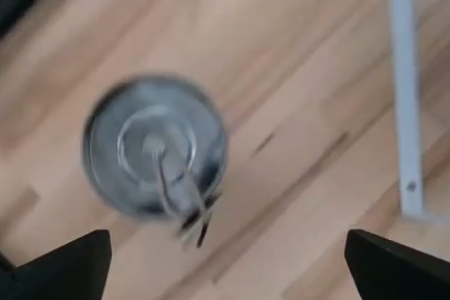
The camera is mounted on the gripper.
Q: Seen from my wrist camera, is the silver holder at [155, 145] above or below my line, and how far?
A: Up 1.8 centimeters
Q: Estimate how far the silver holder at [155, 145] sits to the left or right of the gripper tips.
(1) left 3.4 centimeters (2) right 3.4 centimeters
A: (1) left 3.4 centimeters
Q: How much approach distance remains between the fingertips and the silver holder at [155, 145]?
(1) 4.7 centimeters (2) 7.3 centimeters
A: (2) 7.3 centimeters
